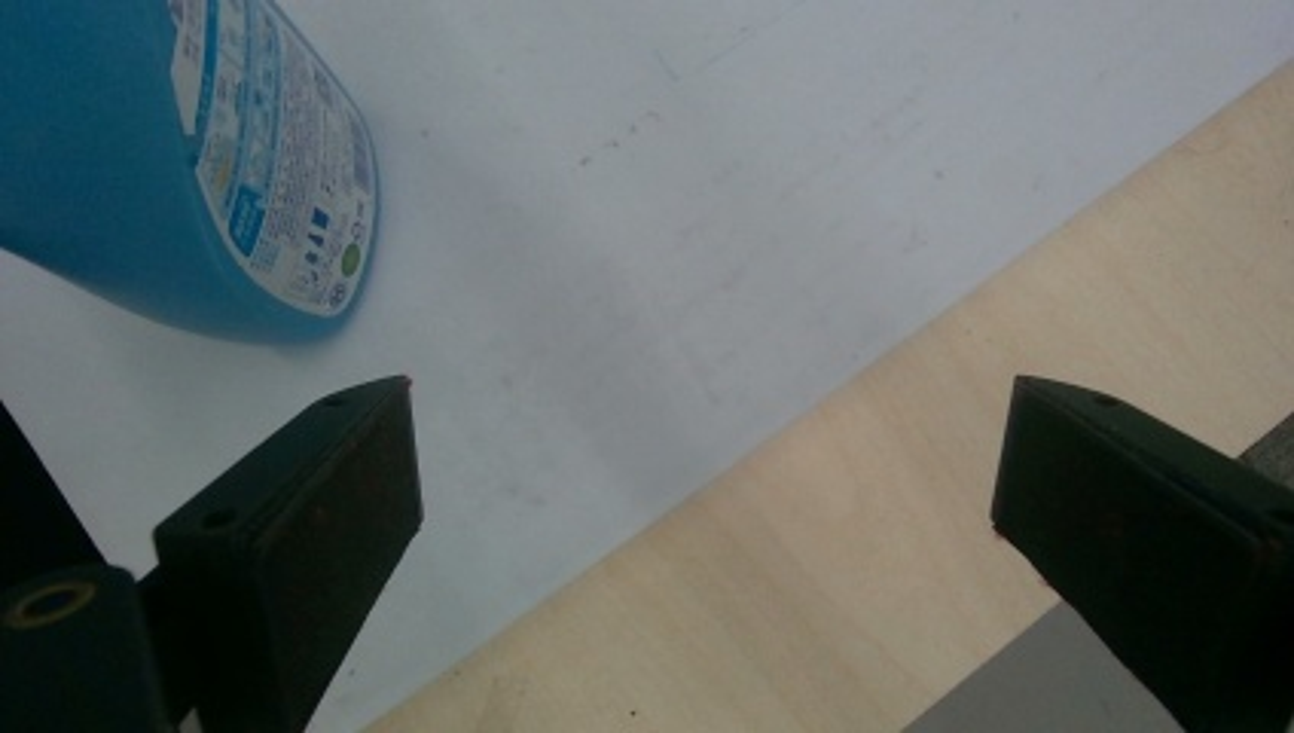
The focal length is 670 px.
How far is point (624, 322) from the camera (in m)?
0.252
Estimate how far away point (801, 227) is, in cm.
25.1
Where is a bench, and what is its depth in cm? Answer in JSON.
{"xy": [856, 505], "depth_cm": 24.5}
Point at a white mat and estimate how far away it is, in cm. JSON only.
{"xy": [642, 230], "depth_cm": 25.3}
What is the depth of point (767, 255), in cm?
25.1
